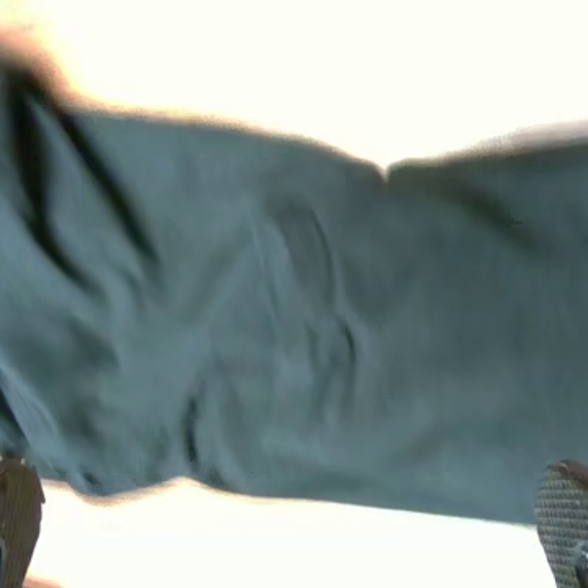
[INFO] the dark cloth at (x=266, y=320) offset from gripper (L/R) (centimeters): 1.4 to the left
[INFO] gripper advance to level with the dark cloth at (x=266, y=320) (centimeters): 19.0
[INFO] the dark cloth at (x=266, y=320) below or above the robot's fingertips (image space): above
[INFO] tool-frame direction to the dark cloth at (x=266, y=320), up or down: down
